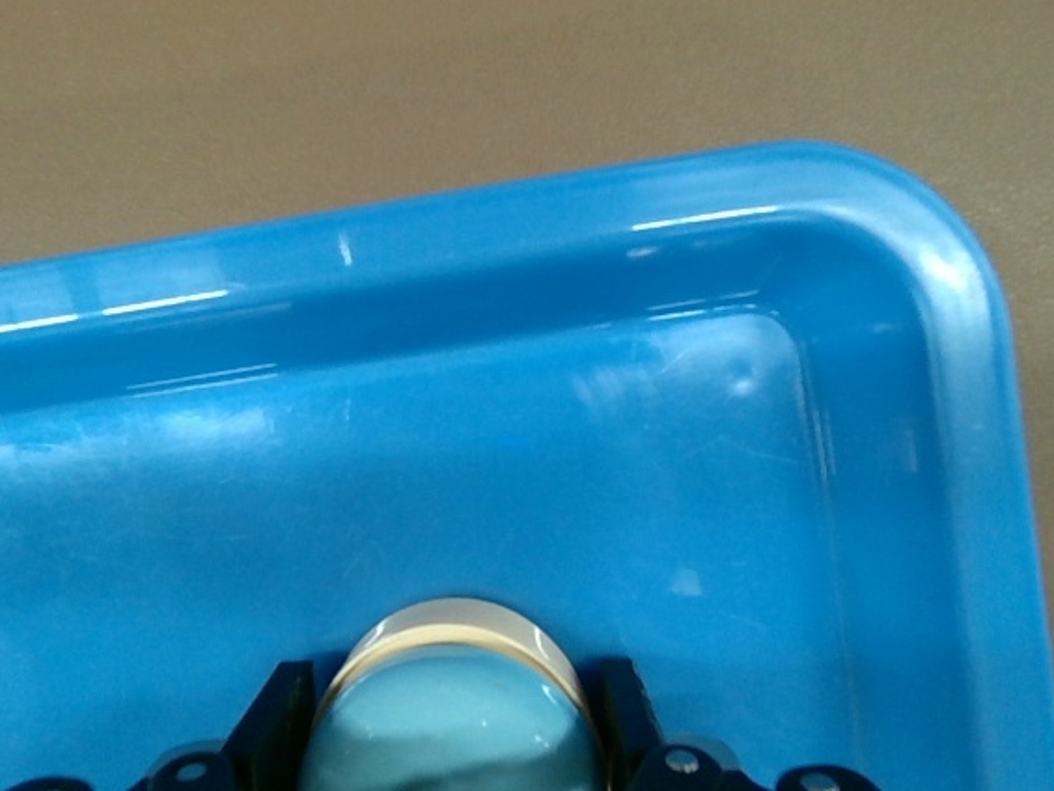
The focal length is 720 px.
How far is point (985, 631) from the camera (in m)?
0.123
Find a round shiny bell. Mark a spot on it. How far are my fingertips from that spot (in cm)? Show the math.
Where the fingertips would meet: at (454, 689), depth ≈ 16.4 cm
Round shiny bell: at (446, 743), depth ≈ 12.3 cm
Forward = object depth - fingertip depth = 12.3 - 16.4 = -4.1 cm
Right of the fingertips ≈ 0.1 cm
Down from the fingertips ≈ -0.5 cm
Distance = √(forward² + right² + down²) = √((-4.1)² + 0.1² + (-0.5)²) = 4.1 cm
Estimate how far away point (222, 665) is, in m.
0.159
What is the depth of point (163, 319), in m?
0.126
